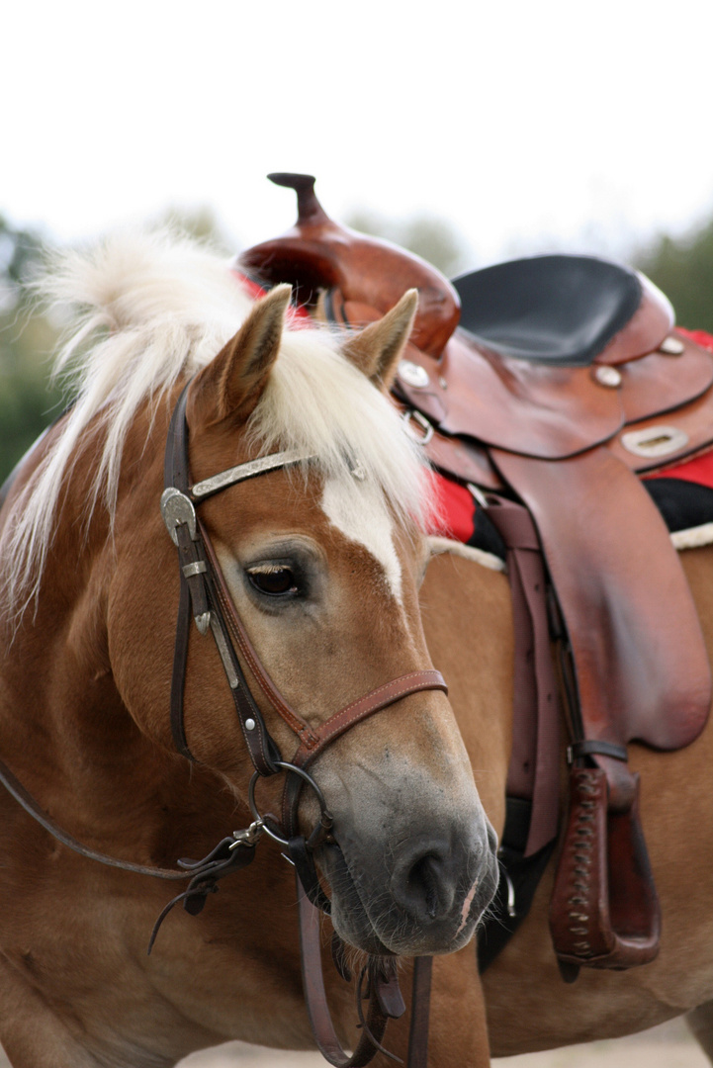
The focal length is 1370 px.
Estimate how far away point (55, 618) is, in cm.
133.0
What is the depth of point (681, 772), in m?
1.471
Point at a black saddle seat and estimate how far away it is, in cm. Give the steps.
Location: (549, 307)
Opposite edges: (461, 311), (641, 301)
Apparent span = √((641 − 461)² + (311 − 301)²) = 180 px
Actual span ≈ 24.0 cm
Depth = focal length × actual span ÷ apparent span = 1370 × 24.0 ÷ 180 = 182.7 cm
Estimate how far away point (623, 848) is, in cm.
141.9
